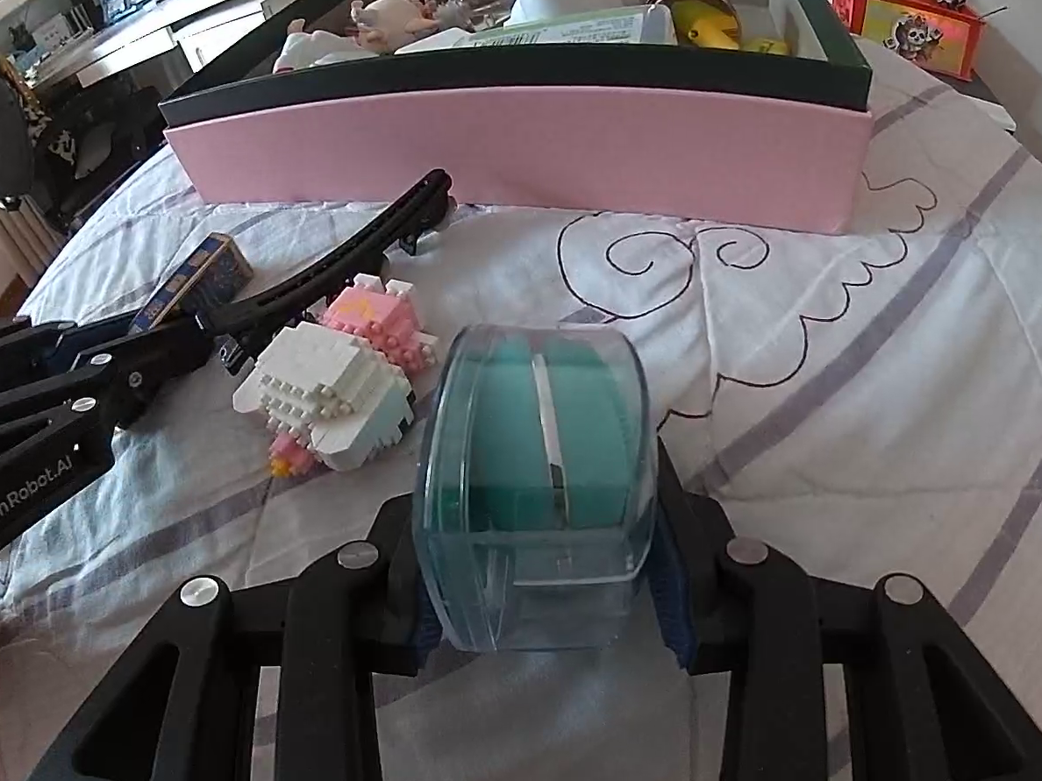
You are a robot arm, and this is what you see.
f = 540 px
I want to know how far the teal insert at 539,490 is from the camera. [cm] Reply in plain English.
Relative to the camera, the teal insert at 539,490 sits at a depth of 8.1 centimetres.
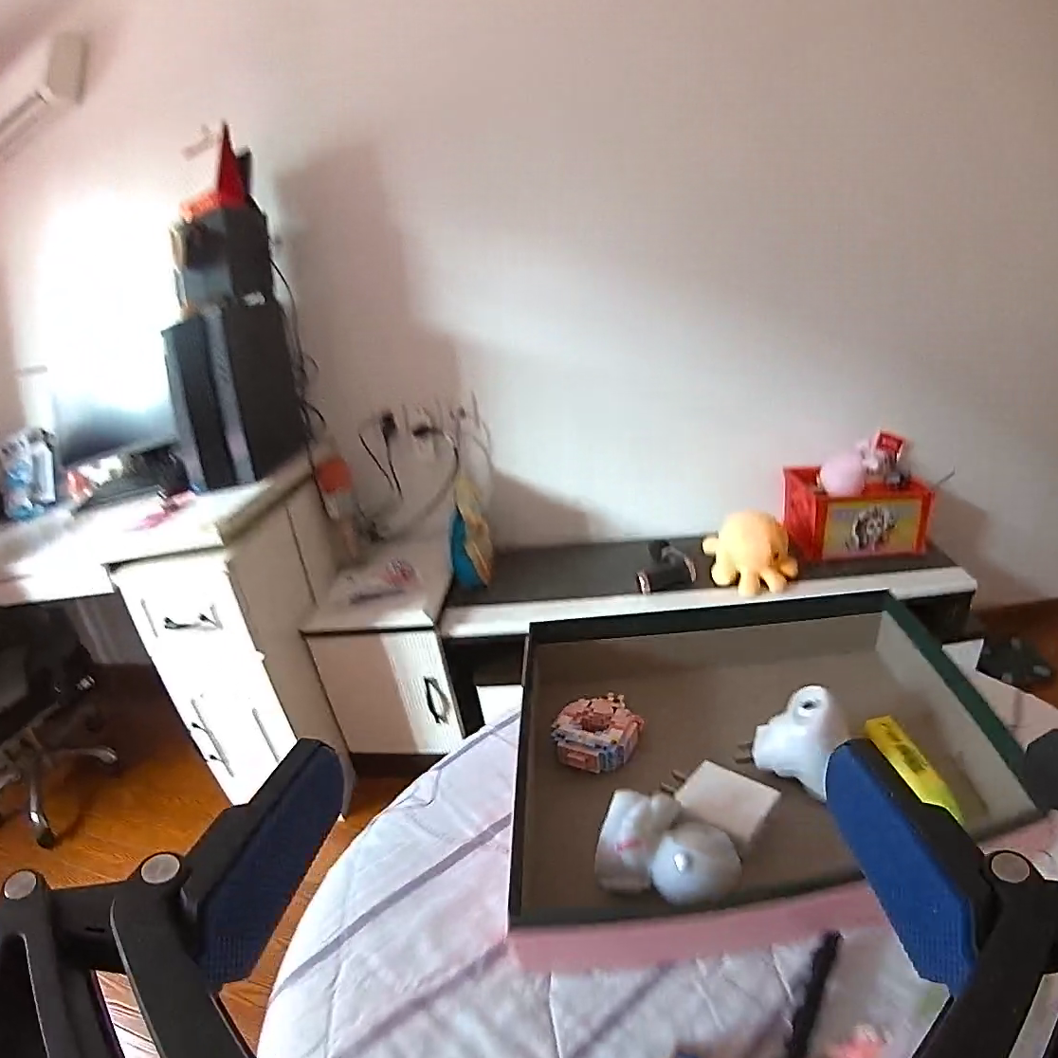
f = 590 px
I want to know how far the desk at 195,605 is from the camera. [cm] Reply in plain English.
Relative to the camera, the desk at 195,605 sits at a depth of 89.9 centimetres.
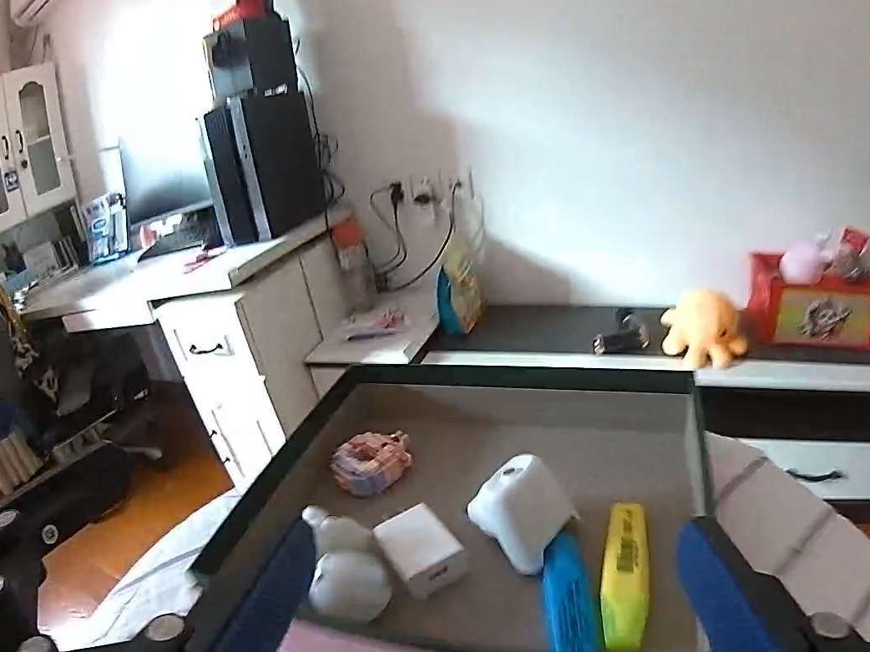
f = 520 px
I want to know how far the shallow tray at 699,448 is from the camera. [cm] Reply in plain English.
Relative to the camera, the shallow tray at 699,448 sits at a depth of 30.7 centimetres.
